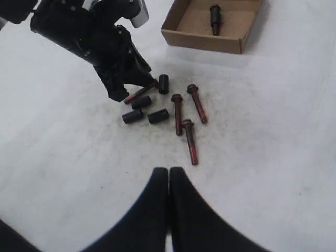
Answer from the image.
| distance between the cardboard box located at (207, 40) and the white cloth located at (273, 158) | 23 cm. |
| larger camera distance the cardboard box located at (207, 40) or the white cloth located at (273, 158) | The cardboard box. |
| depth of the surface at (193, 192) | 9 cm. |
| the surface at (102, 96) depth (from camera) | 51 cm. |
